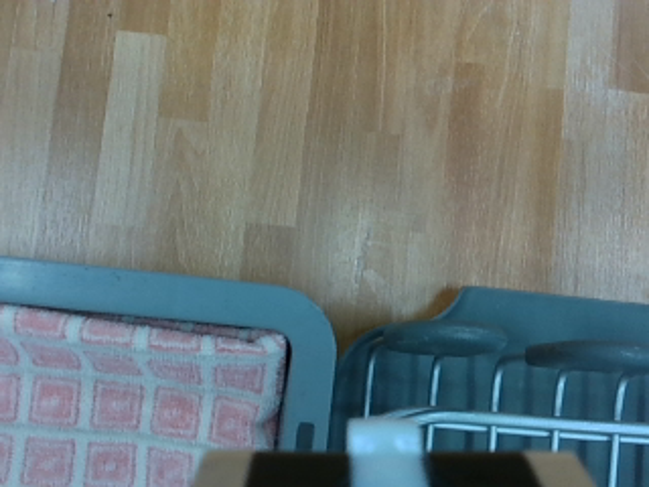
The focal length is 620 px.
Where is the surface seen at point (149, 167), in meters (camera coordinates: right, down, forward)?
(-0.101, -0.041, 0.337)

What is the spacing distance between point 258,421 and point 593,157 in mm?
250

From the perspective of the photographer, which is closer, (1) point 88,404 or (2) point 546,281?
(1) point 88,404

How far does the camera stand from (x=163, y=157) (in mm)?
338

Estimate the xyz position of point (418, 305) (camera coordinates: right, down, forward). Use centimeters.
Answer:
(4.7, 3.5, 34.6)

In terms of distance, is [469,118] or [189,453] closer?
[189,453]

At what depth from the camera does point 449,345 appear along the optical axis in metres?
0.214

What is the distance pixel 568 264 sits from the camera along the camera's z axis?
0.356m

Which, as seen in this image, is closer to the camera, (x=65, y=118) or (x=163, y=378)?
(x=163, y=378)

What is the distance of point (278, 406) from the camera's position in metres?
0.230

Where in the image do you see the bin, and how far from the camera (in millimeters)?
[153, 376], 229 millimeters

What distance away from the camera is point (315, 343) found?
221 millimetres

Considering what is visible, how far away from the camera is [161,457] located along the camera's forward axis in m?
0.231

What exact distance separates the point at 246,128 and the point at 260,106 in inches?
0.59

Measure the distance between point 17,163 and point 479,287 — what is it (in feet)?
0.833

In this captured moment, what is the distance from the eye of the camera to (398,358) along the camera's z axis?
31.8 cm

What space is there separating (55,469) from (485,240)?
0.240 meters

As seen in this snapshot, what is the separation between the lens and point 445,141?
0.354 m
